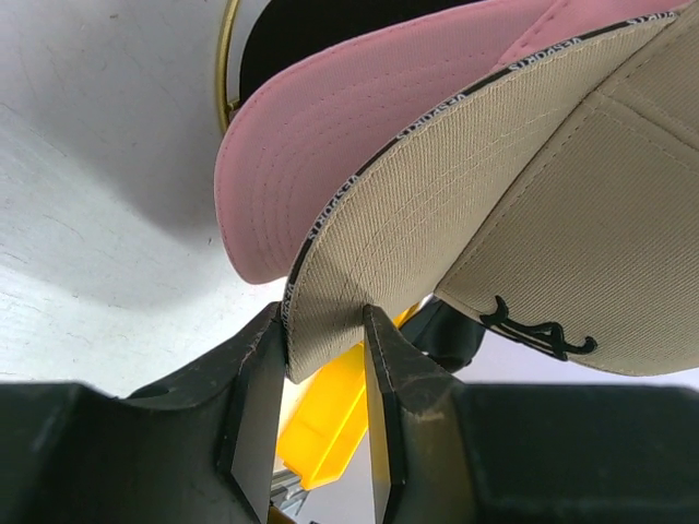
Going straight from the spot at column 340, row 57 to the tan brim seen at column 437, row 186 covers 2.2 in.
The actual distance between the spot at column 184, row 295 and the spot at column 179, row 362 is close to 2.2 in.
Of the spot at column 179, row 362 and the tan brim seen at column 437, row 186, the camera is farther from the spot at column 179, row 362.
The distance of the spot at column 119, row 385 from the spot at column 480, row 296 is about 7.6 in.
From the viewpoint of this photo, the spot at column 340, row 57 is 5.6 in away.
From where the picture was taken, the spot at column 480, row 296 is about 7.0 in away.
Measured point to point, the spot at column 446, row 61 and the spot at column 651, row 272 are 4.0 in apart.
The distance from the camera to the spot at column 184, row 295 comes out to 9.7 in.
